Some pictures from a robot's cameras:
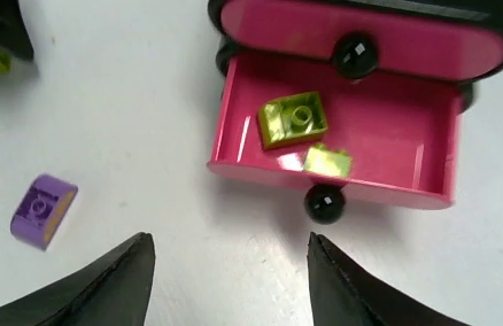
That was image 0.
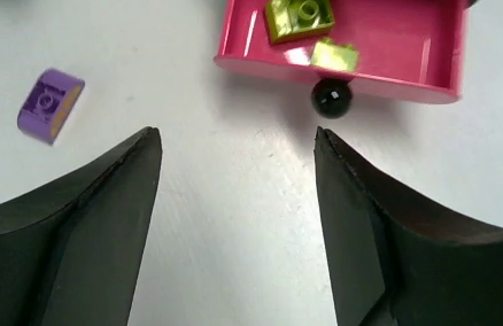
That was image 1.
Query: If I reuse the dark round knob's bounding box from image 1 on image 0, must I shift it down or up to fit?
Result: down
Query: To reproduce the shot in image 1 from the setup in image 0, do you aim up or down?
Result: down
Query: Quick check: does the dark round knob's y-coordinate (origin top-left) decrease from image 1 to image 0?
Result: no
